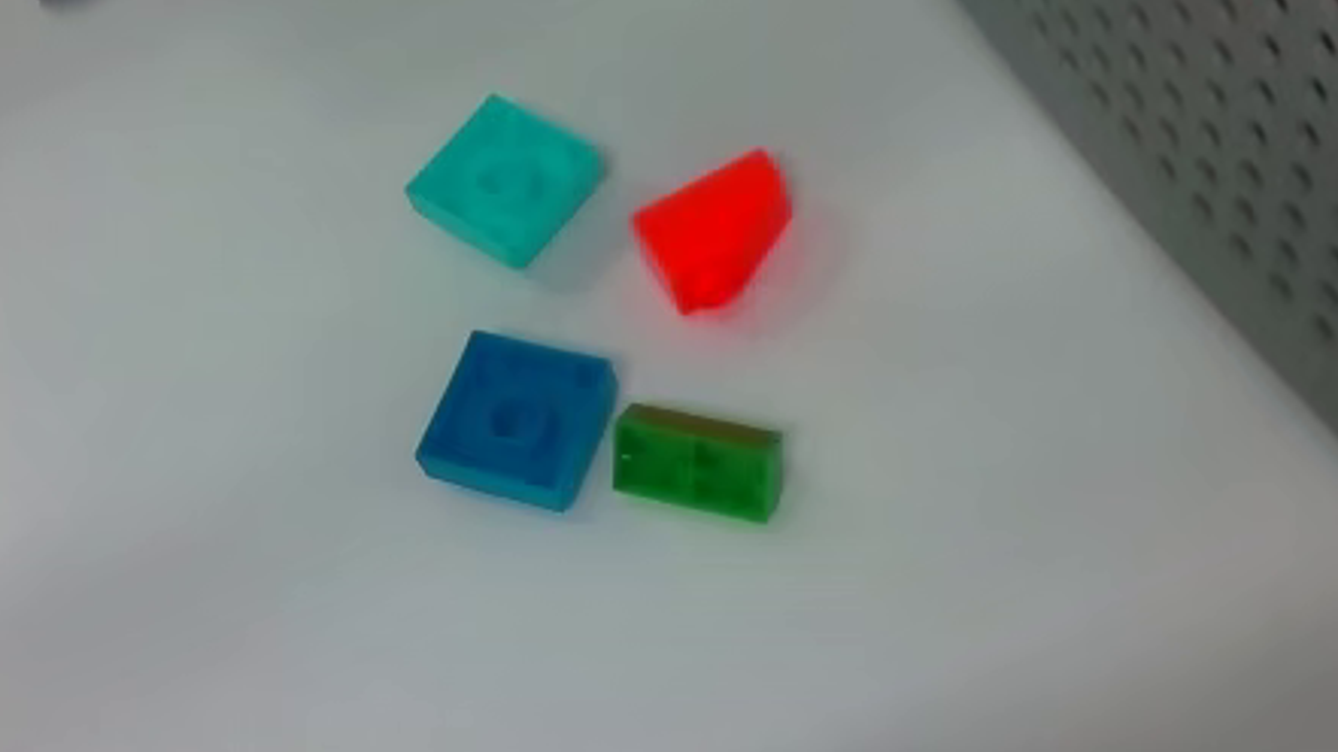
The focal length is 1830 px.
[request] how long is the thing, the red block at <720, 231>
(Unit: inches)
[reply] 1.3
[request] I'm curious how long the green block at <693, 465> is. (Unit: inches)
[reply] 1.3
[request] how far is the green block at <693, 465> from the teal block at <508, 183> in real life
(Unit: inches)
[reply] 3.3
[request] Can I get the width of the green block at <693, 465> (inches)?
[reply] 0.7
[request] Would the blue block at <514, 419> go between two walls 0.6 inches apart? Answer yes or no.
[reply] No
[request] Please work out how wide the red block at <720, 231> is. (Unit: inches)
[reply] 0.9
